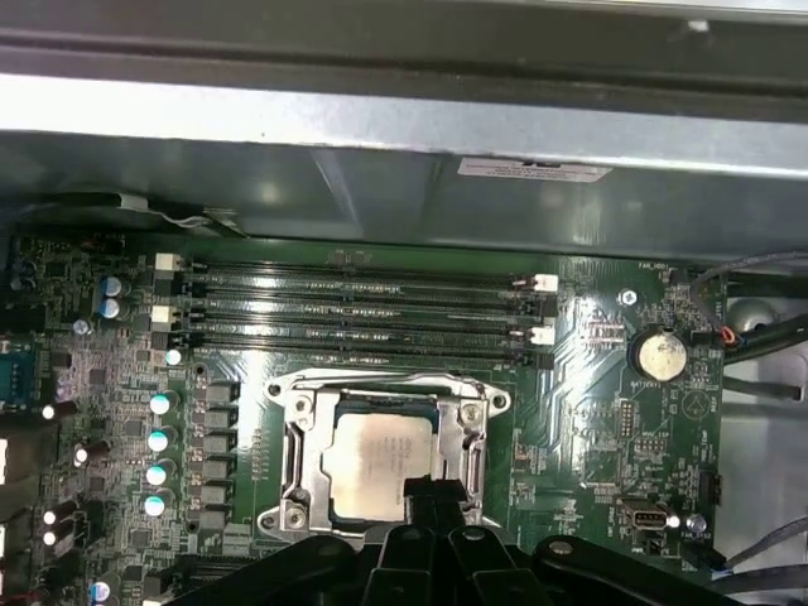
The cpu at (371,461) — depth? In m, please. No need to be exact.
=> Estimated at 0.21 metres.
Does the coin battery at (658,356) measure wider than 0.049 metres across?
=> no
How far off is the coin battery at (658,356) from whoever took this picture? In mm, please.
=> Depth: 209 millimetres.
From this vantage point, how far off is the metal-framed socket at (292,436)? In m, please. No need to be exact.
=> Looks like 0.21 metres.
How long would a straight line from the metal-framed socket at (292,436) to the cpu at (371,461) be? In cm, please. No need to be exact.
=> Estimated: 3 centimetres.
